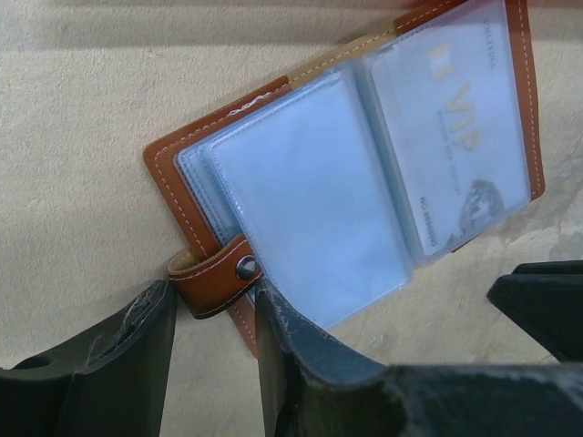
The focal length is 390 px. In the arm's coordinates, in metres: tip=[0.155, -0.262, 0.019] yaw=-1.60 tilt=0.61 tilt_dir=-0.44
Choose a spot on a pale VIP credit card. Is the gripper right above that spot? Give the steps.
Pale VIP credit card: pixel (442, 75)
Spot straight below the gripper: (214, 288)
Gap right in the image: about 0.086 m
Gap up in the image: about 0.078 m
Image right, in the arm's axes = (cos(yaw), sin(yaw)) = (cos(-1.60), sin(-1.60)) = (-0.029, -1.000)
Image up, in the arm's axes = (-sin(yaw), cos(yaw)) = (1.000, -0.029)
Move = gap right * image right + gap up * image up = 0.086 * (-0.029, -1.000) + 0.078 * (1.000, -0.029) = (0.076, -0.088) m
New position = tip + move = (0.155, -0.262) + (0.076, -0.088) = (0.231, -0.350) m
Length of the move = sqrt(0.076^2 + (-0.088)^2) = 0.116 m
Lined up (within 0.02 m)? 0.116 >= 0.02, so no
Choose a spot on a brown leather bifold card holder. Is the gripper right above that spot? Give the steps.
Brown leather bifold card holder: pixel (334, 181)
Spot straight below the gripper: (214, 288)
Gap right in the image: about 0.045 m
Gap up in the image: about 0.039 m
Image right, in the arm's axes = (cos(yaw), sin(yaw)) = (cos(-1.60), sin(-1.60)) = (-0.029, -1.000)
Image up, in the arm's axes = (-sin(yaw), cos(yaw)) = (1.000, -0.029)
Move = gap right * image right + gap up * image up = 0.045 * (-0.029, -1.000) + 0.039 * (1.000, -0.029) = (0.038, -0.046) m
New position = tip + move = (0.155, -0.262) + (0.038, -0.046) = (0.193, -0.308) m
Length of the move = sqrt(0.038^2 + (-0.046)^2) = 0.060 m
Lined up (within 0.02 m)? 0.060 >= 0.02, so no
